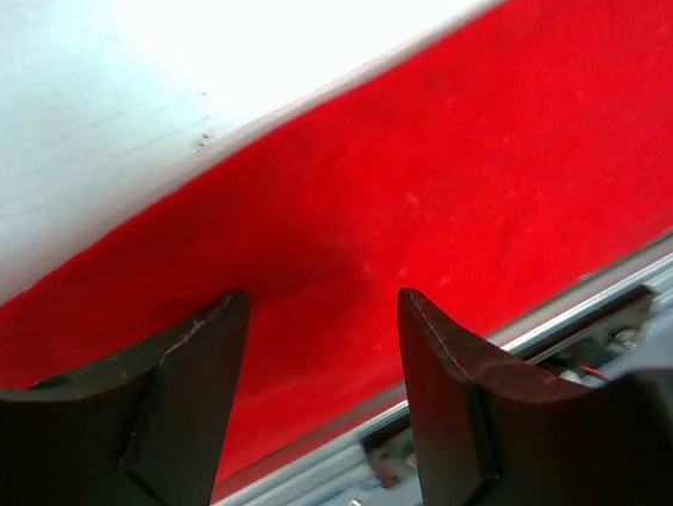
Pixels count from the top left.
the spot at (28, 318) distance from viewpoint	12.5 centimetres
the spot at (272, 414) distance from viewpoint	20.5 centimetres
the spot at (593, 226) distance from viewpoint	21.1 centimetres
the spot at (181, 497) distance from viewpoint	9.2 centimetres
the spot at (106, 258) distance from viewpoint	12.3 centimetres
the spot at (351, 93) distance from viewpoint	12.1 centimetres
